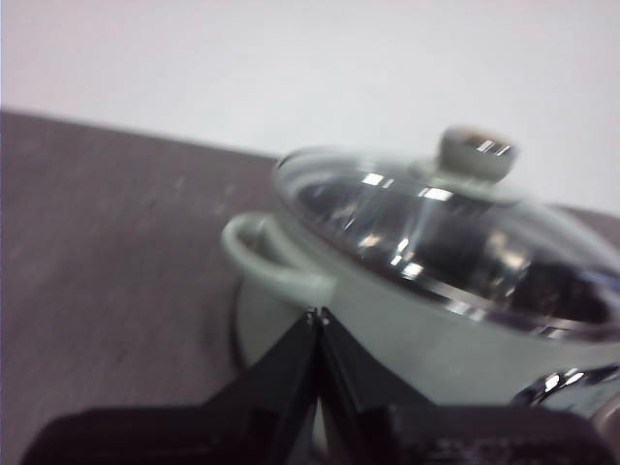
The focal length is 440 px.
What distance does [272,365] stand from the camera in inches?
3.69

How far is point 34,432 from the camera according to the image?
9.27 inches

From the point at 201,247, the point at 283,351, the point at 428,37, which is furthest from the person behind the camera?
the point at 428,37

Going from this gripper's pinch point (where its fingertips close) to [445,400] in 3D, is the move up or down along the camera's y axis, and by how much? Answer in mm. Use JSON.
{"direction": "down", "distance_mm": 50}

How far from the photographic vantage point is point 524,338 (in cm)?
19.0

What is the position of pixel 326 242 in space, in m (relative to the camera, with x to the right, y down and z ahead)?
(0.005, 0.005, 0.207)

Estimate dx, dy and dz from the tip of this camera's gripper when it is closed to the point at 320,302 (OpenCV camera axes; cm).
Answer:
(0.1, 0.5, 7.1)

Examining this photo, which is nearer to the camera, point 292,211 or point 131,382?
point 292,211

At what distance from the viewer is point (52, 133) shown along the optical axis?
0.62 metres

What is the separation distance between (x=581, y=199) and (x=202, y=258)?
0.78 metres

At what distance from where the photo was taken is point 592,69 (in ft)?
2.47

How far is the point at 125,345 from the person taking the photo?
0.31 m

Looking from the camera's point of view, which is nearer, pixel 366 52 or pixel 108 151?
pixel 108 151

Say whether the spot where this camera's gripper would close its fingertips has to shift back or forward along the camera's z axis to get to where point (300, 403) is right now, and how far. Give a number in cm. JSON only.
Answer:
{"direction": "back", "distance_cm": 3.8}

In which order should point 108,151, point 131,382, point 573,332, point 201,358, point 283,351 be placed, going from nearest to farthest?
point 283,351 < point 573,332 < point 131,382 < point 201,358 < point 108,151

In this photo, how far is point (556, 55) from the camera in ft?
2.42

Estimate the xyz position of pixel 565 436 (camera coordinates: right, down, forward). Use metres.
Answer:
(0.029, 0.024, 0.052)

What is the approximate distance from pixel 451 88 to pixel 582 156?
0.30 m

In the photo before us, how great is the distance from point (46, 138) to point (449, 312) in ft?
1.99

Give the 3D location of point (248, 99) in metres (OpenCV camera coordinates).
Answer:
(-0.112, -0.218, 0.718)

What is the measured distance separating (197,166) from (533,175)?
24.22 inches

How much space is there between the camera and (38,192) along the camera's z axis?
456 millimetres

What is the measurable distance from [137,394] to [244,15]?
0.57 meters

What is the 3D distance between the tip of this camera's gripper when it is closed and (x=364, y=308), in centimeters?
6.9

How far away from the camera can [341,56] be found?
700 millimetres

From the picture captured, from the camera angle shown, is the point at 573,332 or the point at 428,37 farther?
the point at 428,37

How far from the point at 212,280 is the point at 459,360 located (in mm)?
256
